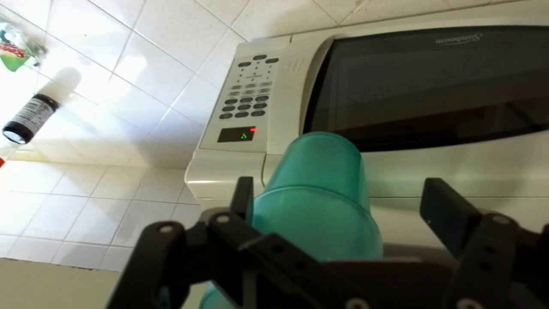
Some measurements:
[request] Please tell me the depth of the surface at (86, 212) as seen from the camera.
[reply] 72cm.
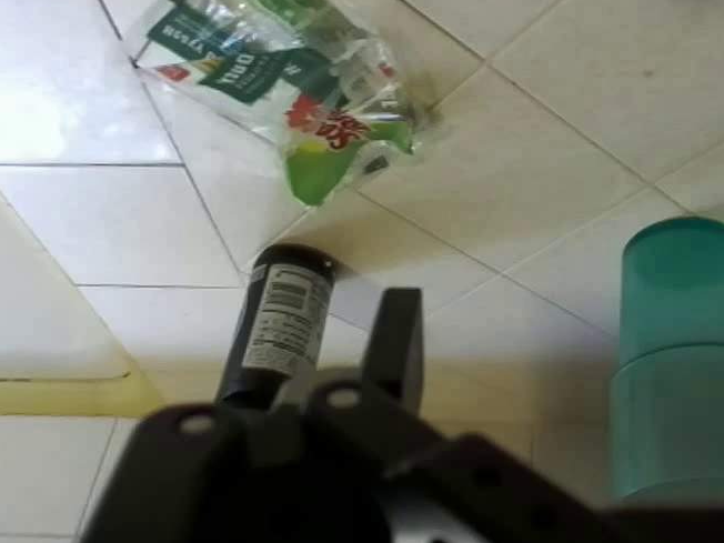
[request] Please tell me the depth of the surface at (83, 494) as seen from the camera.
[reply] 65cm.
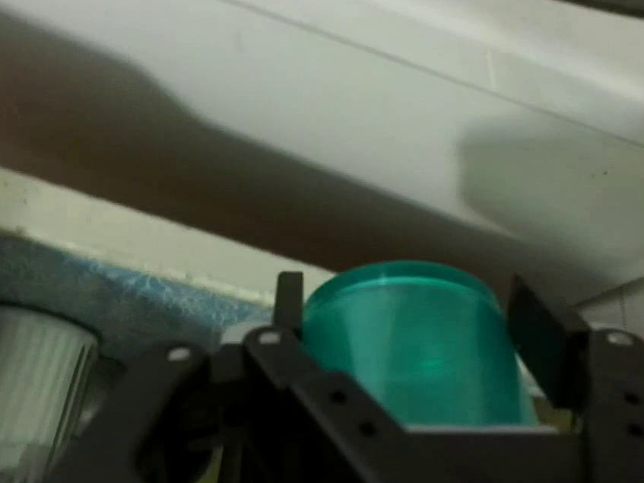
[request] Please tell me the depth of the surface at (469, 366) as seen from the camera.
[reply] 15cm.
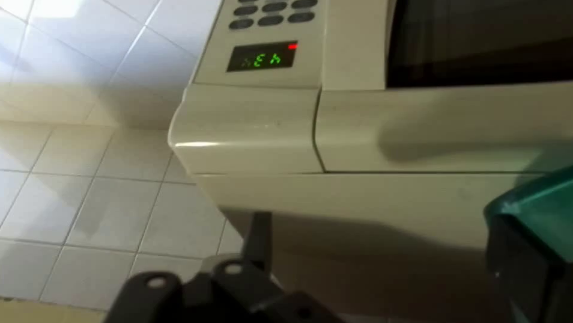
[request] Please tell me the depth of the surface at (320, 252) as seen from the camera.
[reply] 31cm.
